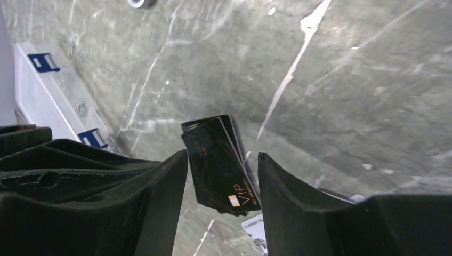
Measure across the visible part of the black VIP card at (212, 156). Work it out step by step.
True span ≈ 9.3 cm
Edge pixels: (199, 120), (233, 214)
Span in the image = √((233 - 199)² + (214 - 120)²) = 100 px
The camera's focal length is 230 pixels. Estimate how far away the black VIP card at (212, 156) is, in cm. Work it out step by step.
Distance from the camera = focal length · true span / span in the image = 230 · 9.3 / 100 = 21.4 cm
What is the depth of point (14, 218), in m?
0.034
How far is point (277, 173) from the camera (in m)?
0.102
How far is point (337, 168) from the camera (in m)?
0.150
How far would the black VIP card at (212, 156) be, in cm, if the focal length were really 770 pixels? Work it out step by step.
Distance from the camera = focal length · true span / span in the image = 770 · 9.3 / 100 = 71.6 cm
